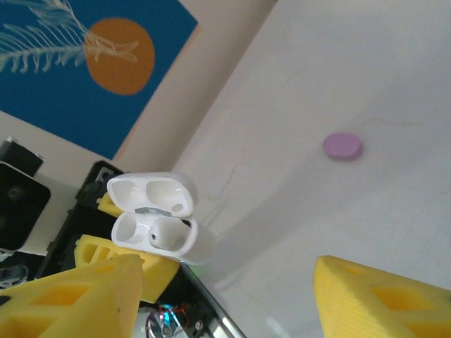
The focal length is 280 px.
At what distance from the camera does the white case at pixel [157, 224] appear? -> about 12.8 cm
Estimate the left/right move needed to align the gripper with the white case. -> left 3.2 cm
